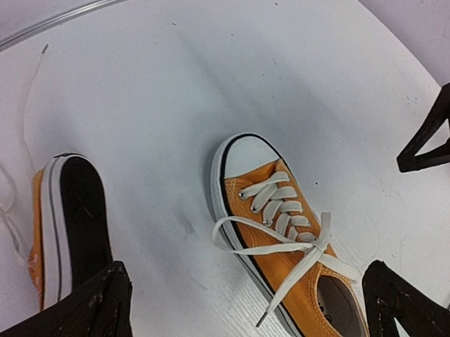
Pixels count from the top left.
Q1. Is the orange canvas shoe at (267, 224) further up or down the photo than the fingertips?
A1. In the photo, the orange canvas shoe at (267, 224) appears further up.

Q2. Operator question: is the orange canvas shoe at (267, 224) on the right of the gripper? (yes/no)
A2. yes

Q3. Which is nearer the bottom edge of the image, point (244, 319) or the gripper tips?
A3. Point (244, 319) is nearer the bottom of the image than the gripper tips.

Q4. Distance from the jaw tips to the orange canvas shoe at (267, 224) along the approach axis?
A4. The orange canvas shoe at (267, 224) is 12.2 cm ahead.

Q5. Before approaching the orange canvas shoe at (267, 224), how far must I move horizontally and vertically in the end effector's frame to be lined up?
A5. The in-plane displacement from the gripper axis to the orange canvas shoe at (267, 224) amounts to 1.6 cm to the right and 8.7 cm down.

